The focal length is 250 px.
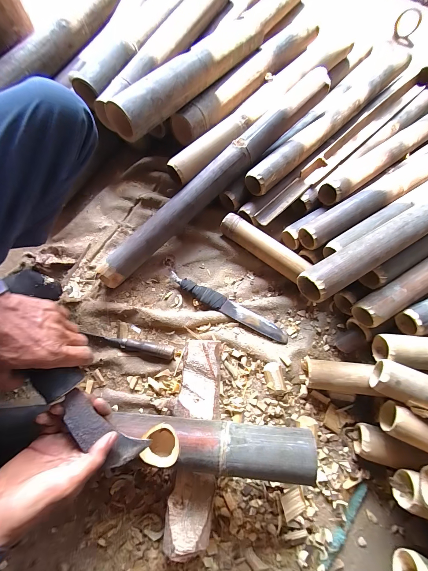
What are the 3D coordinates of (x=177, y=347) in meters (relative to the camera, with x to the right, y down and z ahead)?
(-0.076, 0.130, 0.517)

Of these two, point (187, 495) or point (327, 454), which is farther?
point (327, 454)

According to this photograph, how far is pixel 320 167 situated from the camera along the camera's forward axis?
58.4 cm

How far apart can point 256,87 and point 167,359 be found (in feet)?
2.356

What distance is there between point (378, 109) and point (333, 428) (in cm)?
76.2

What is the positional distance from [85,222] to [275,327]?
1.655 feet

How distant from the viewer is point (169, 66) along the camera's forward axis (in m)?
0.498

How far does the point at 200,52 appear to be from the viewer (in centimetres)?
52.6

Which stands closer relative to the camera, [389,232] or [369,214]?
[389,232]

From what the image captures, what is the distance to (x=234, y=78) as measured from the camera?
0.596m

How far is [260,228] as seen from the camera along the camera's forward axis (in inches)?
21.83

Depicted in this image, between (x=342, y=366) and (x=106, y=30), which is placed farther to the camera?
(x=106, y=30)

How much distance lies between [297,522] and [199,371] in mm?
309

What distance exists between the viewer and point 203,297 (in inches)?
20.77

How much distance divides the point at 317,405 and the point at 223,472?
235mm

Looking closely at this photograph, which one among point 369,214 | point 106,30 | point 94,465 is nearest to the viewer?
point 94,465

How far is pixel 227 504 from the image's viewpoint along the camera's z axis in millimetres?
438

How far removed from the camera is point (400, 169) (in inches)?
21.46

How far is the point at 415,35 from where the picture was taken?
0.796 meters

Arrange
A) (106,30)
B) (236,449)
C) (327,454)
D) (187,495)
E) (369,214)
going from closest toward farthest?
(236,449) → (187,495) → (327,454) → (369,214) → (106,30)

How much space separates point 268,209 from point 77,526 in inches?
27.80

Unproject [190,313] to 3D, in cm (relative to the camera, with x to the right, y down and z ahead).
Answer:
(-5.1, 6.1, 53.2)

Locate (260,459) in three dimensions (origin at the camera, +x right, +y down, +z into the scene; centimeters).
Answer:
(6.7, 24.8, 35.1)
